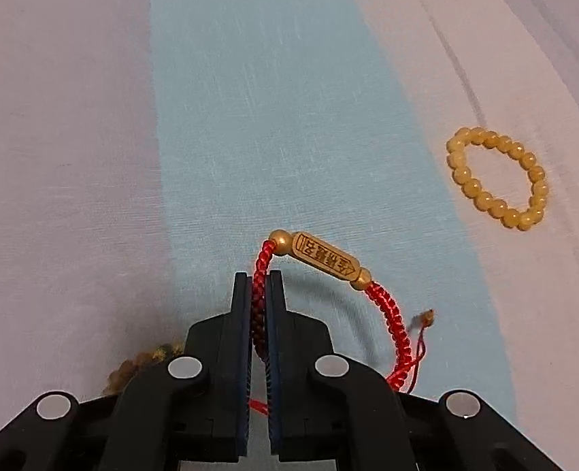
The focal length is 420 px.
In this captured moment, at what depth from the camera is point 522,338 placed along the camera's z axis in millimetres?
190

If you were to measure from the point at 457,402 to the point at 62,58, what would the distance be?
0.914 feet

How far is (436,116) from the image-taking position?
23.2cm

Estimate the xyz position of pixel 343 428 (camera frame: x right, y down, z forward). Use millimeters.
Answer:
(11, 36, 72)

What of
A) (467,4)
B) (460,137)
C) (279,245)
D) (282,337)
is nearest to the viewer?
(282,337)

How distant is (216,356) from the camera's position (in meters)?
0.088

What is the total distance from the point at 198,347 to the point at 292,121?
159 millimetres

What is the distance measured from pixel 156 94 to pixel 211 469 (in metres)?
0.199

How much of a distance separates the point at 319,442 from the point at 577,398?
0.650ft

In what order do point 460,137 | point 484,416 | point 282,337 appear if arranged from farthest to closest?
point 460,137 > point 282,337 > point 484,416

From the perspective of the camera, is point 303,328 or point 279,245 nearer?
point 303,328

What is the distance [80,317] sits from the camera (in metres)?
0.175

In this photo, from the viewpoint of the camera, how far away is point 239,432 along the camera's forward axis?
71 mm

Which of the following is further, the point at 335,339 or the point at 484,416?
the point at 335,339

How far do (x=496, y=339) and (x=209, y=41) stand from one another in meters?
0.239

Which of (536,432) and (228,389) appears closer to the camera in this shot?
(228,389)

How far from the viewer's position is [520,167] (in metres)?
0.224

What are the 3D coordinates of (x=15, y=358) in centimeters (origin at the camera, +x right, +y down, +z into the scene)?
(-12.9, 6.3, 16.4)

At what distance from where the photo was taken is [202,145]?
21.2cm

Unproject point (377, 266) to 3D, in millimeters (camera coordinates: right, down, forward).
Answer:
(42, 15, 197)

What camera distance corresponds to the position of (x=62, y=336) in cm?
17.1

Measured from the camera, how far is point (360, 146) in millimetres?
220

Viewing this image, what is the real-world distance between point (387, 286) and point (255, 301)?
95 millimetres
